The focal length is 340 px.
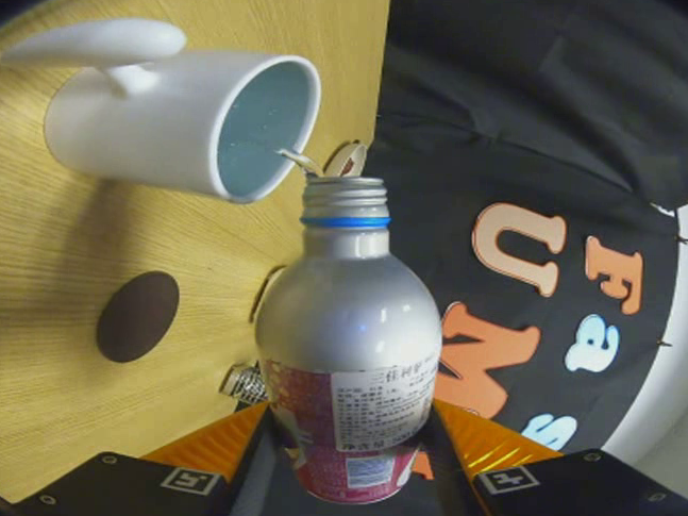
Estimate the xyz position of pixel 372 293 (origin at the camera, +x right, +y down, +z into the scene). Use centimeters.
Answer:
(0.8, 1.1, 9.6)

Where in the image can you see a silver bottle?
[349,331]

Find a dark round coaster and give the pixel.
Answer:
(137,316)

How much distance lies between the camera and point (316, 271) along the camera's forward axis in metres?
0.100

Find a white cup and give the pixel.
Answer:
(173, 123)

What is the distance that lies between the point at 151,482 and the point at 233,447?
0.119 ft

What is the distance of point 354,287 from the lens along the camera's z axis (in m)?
0.096

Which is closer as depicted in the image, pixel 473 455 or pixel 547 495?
pixel 547 495

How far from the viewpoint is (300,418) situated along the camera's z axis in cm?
10.1

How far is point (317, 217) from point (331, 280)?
0.070 feet

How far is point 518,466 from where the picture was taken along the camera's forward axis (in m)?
0.067

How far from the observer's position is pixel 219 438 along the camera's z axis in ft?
0.312

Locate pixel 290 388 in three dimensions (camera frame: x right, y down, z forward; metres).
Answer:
(-0.017, 0.046, 0.098)

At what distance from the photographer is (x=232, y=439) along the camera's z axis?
0.095 meters

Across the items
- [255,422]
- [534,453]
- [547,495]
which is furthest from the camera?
[255,422]

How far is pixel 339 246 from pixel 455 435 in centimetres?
8.3

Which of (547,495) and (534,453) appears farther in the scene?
(534,453)

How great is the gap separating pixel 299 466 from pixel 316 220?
0.365 ft

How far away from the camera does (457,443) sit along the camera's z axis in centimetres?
9.2

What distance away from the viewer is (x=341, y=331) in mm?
91
